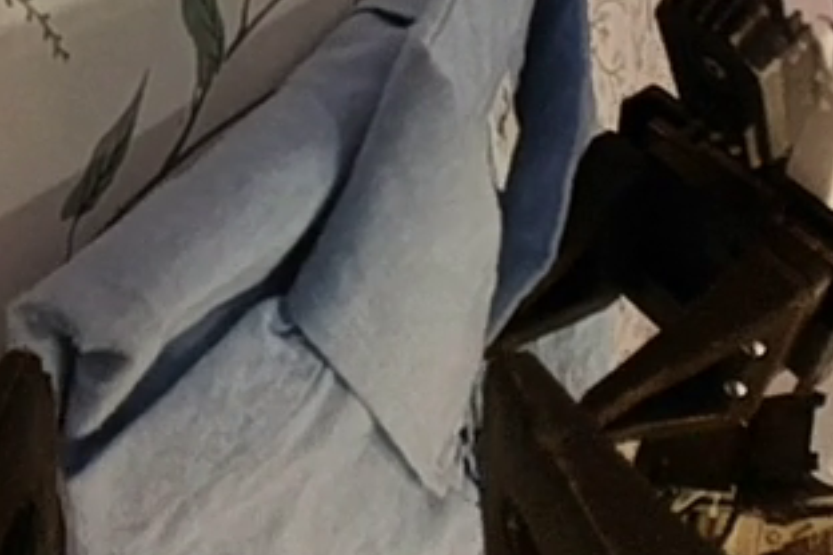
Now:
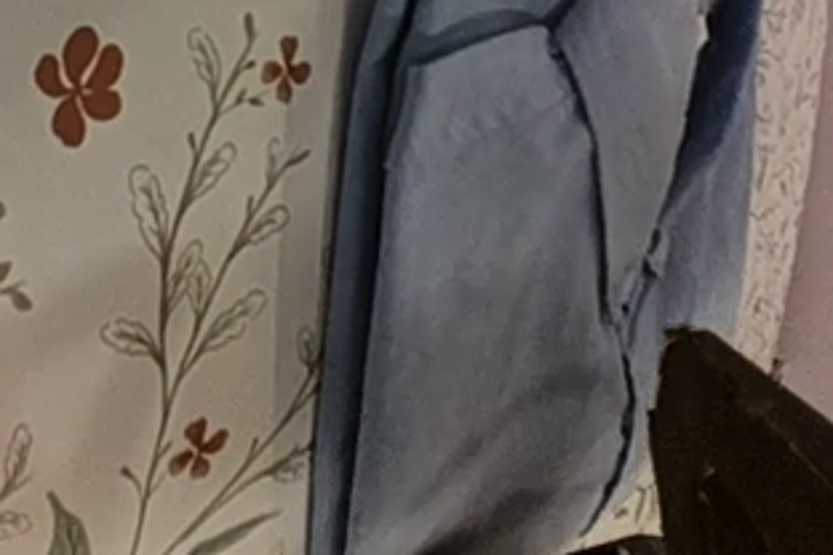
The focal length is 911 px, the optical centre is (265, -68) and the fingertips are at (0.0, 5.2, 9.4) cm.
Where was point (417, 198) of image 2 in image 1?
out of view
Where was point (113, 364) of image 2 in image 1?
out of view
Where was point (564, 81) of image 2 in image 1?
[309, 361]
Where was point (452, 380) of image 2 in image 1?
out of view
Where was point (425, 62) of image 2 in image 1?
[83, 466]
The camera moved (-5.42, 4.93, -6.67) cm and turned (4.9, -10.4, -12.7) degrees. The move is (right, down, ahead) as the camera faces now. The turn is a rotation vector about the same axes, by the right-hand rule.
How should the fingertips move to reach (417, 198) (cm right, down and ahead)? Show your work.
Same point in image 1: out of view, so can't triangulate
Depth by eye ~ 16.9 cm
Right of the camera ~ 2.9 cm
Down from the camera ~ 5.1 cm
Offset = (right, down, depth) - fingertips = (2.9, 5.1, 16.9) - (0.0, 5.2, 9.4) = (2.9, -0.1, 7.5) cm
Between the fingers? no
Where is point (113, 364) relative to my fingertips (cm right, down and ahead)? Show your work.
Same point in image 1: out of view, so can't triangulate
Depth by eye ~ 13.9 cm
Right of the camera ~ -2.5 cm
Down from the camera ~ 7.2 cm
Offset = (right, down, depth) - fingertips = (-2.5, 7.2, 13.9) - (0.0, 5.2, 9.4) = (-2.5, 2.0, 4.5) cm
Between the fingers? no
